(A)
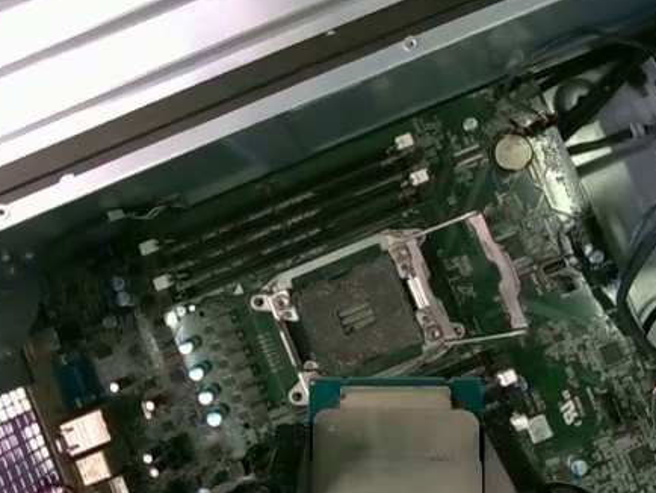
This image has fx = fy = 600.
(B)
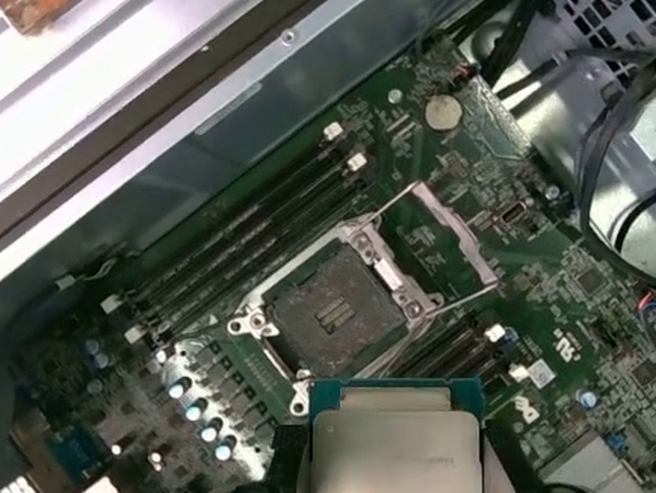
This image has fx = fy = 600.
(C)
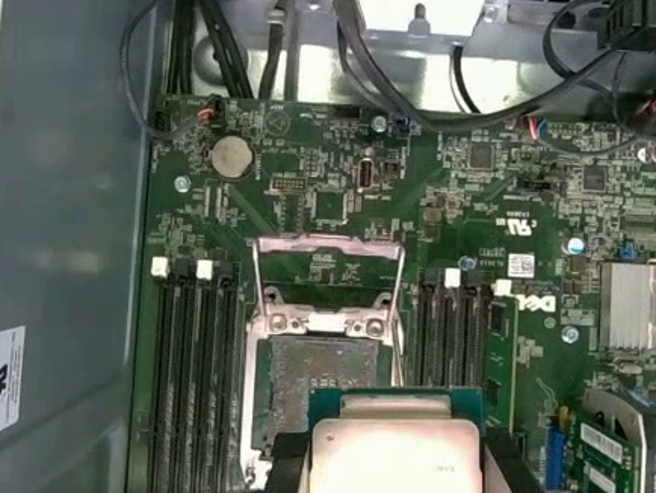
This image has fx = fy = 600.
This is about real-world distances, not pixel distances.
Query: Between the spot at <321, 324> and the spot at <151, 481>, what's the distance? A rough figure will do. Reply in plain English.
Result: About 109 millimeters, straight-line.
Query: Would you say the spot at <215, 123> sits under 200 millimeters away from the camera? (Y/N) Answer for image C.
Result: N
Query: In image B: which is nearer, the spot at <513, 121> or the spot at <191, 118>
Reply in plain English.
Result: That's the spot at <191, 118>.
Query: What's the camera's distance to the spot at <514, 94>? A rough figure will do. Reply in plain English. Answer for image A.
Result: 326 millimeters.
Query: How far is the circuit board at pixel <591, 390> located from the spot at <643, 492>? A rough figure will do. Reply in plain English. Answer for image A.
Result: Around 61 millimeters.
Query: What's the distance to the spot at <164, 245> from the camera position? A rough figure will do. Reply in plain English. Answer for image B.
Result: Depth: 332 millimeters.
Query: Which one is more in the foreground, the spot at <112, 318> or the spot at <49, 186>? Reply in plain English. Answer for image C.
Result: I'd say the spot at <49, 186>.
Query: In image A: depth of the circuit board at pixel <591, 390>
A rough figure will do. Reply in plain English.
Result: Close to 325 millimeters.
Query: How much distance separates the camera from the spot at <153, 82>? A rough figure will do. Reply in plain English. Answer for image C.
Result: About 295 millimeters from the camera.
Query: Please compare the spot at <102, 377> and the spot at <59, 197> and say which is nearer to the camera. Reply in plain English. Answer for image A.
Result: The spot at <59, 197> is in front.
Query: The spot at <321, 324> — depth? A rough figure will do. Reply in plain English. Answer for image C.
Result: 288 millimeters, roughly.
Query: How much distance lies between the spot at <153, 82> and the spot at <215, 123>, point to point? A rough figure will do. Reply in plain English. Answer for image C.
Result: It comes to 37 millimeters.
